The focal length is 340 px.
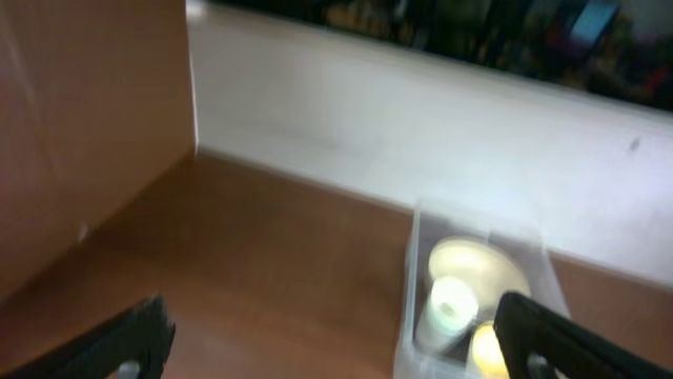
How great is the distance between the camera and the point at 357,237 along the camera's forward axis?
0.82 m

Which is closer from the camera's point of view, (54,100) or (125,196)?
(54,100)

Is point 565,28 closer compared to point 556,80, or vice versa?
point 565,28

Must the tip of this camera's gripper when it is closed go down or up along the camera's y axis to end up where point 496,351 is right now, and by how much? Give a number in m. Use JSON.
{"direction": "down", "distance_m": 0.231}

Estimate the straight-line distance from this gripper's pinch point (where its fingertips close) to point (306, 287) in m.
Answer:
0.62

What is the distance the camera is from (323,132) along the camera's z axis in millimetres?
899

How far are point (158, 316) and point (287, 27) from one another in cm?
79.6

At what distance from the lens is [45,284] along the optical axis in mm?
594

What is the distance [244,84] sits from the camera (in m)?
0.88

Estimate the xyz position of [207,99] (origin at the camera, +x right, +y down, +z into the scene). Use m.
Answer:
(-0.357, -0.249, 0.932)

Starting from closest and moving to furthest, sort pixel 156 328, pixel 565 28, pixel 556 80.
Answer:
pixel 156 328 → pixel 565 28 → pixel 556 80

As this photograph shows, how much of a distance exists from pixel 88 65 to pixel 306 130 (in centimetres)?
47.7

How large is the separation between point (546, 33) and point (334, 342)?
0.71 meters

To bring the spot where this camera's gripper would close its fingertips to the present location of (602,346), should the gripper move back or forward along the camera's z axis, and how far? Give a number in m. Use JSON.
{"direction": "back", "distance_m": 0.032}

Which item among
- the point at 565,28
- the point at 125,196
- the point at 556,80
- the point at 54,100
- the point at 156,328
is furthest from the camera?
the point at 125,196

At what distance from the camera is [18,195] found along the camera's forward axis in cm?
53.7

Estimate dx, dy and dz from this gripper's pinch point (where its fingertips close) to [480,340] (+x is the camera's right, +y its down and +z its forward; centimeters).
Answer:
(24.3, 22.1, 48.2)

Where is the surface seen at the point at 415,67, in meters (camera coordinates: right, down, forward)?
(0.171, -0.270, 0.749)

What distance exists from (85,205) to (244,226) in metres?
0.31

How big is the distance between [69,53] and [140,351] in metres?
0.67

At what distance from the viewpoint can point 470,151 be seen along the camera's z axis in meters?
0.82

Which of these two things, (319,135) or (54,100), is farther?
(319,135)

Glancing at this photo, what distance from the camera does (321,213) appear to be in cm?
87.2

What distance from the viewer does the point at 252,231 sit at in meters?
0.78

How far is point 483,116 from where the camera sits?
76.9 cm

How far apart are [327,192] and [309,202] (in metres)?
0.07

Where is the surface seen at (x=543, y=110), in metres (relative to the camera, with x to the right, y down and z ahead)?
(0.442, -0.173, 0.729)
